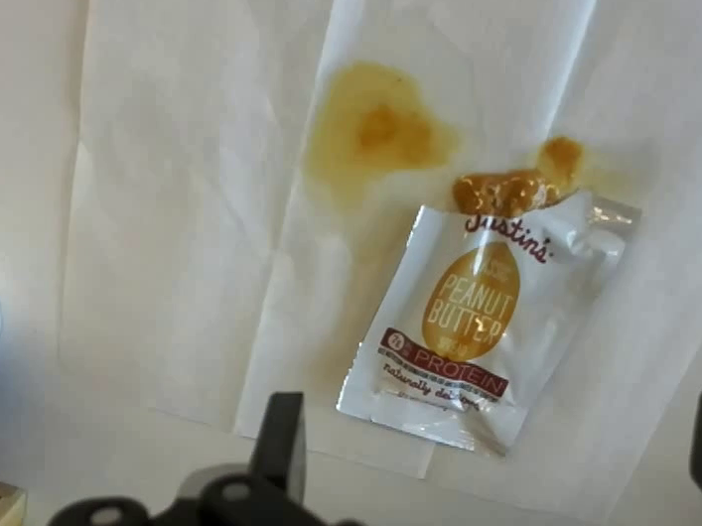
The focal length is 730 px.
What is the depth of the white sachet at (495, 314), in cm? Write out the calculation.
Physical span ≈ 7.3 cm
Opposite edges: (396, 270), (570, 347)
Span in the image = √((570 − 396)² + (347 − 270)²) = 190 px
Depth = focal length × physical span / span in the image = 730 × 7.3 / 190 = 28.0 cm
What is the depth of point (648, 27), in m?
0.238
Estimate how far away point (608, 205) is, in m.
0.262
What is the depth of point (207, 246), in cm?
28.4
